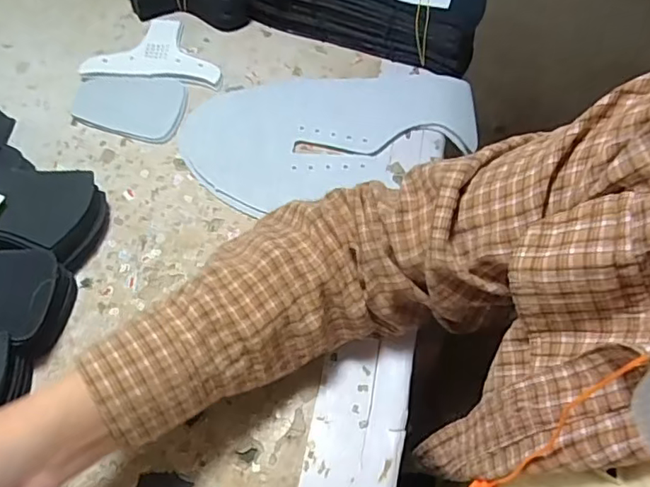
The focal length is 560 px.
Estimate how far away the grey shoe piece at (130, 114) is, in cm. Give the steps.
Edge pixels: (77, 91), (183, 115)
True size ≈ 9.7 cm
Size in the image = √((183 - 77)² + (115 - 91)²) = 109 px
Distance from the camera = focal length × true size / size in the image = 560 × 9.7 / 109 = 49.8 cm
